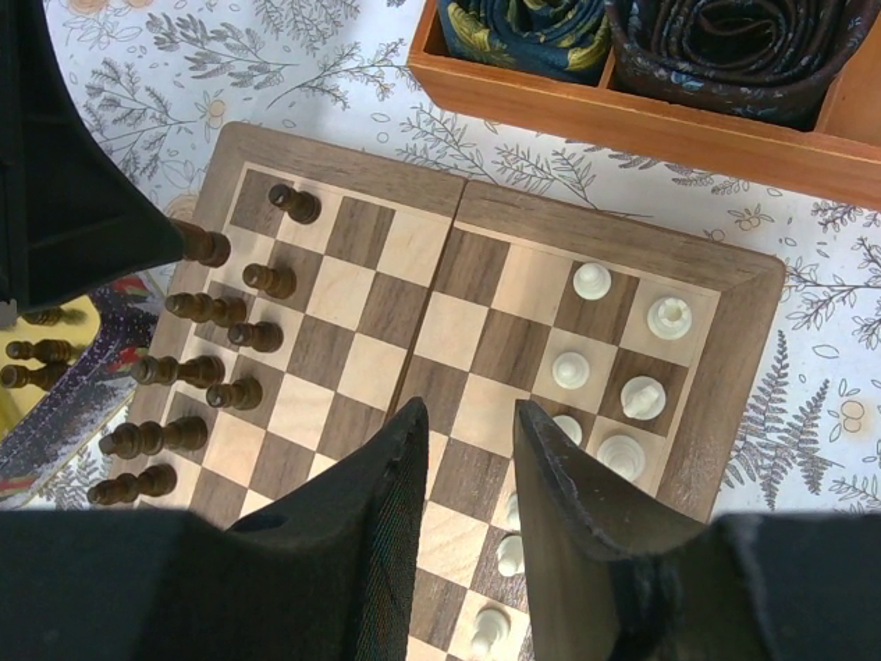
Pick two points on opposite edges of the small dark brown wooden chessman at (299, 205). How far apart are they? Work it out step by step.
Actual size ≈ 2.6 cm
Opposite edges: (269, 195), (319, 213)
Size in the image = √((319 − 269)² + (213 − 195)²) = 53 px
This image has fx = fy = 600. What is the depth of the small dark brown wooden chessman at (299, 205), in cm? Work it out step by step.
Depth = focal length × actual size ÷ size in the image = 600 × 2.6 ÷ 53 = 29.4 cm
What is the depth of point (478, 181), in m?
0.28
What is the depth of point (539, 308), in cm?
26.6
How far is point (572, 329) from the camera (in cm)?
26.2
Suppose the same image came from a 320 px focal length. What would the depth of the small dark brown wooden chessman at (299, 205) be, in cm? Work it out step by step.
Depth = focal length × actual size ÷ size in the image = 320 × 2.6 ÷ 53 = 15.7 cm
